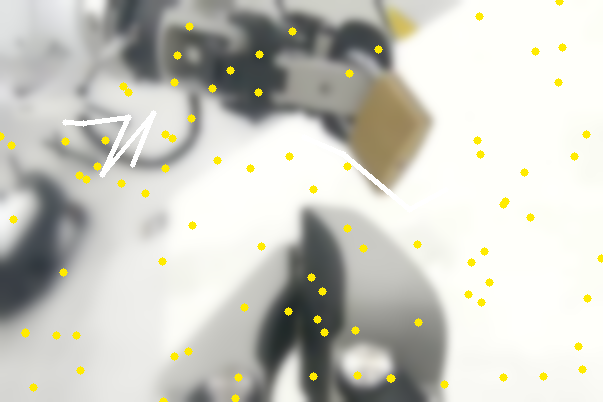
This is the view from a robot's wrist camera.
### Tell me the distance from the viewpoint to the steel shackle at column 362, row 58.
The camera is 239 millimeters from the steel shackle at column 362, row 58.

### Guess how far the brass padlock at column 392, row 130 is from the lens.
The depth is 224 millimeters.

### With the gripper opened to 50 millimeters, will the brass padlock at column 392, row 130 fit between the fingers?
Yes

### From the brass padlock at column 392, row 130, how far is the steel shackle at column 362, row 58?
approx 41 millimeters

